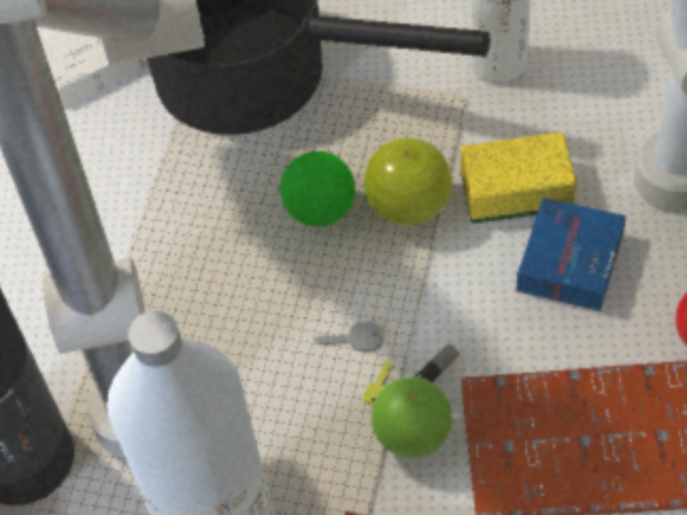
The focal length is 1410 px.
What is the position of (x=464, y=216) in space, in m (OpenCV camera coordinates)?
(0.108, -0.037, 1.268)

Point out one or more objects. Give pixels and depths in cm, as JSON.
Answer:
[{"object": "ball", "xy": [317, 188], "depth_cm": 121.7}, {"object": "bottle", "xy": [194, 458], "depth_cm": 88.5}]

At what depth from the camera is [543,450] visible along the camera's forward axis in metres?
1.12

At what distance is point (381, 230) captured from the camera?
1.26 m

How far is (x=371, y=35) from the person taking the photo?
125.8 cm

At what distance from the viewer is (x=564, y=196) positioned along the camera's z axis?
1.25 meters

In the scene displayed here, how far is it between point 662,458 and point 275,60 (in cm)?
48.5

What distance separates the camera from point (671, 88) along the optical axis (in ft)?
3.82

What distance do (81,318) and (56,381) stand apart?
21.5 cm

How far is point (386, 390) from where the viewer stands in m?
1.11

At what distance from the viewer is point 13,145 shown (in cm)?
86.3

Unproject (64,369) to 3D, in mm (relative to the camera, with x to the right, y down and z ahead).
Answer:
(-239, 96, 1201)

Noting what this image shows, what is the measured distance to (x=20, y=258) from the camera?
4.179 feet
